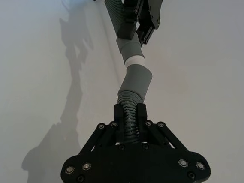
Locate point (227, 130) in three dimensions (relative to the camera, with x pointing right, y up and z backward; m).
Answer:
(0.280, -0.102, -0.442)

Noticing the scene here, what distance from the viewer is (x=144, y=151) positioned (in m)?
0.122

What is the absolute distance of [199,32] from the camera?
22.28 inches

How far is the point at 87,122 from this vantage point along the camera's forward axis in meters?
0.277

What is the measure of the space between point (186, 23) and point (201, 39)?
0.088 meters

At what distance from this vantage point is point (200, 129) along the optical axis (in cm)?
46.5

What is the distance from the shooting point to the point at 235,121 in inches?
17.47

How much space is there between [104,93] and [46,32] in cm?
16.1

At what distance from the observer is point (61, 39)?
0.289m

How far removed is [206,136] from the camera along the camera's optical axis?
454 millimetres

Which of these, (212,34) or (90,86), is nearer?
(90,86)

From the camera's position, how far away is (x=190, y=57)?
1.779ft

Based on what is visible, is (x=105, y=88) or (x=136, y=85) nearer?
(x=136, y=85)

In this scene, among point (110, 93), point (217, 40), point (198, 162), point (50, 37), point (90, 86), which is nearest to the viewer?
point (198, 162)

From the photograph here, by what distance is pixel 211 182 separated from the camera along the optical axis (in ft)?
1.371

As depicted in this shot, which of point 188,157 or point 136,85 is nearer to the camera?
point 188,157

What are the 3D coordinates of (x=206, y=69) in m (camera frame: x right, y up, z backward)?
(0.259, 0.068, -0.513)

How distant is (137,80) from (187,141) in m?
0.366

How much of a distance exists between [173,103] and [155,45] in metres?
0.225

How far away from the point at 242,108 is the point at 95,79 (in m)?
0.403

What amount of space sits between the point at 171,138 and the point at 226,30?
1.840 feet

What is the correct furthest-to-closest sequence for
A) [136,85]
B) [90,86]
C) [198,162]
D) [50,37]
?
[90,86] → [50,37] → [136,85] → [198,162]

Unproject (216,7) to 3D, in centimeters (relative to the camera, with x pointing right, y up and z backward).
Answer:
(33.7, 30.0, -58.4)
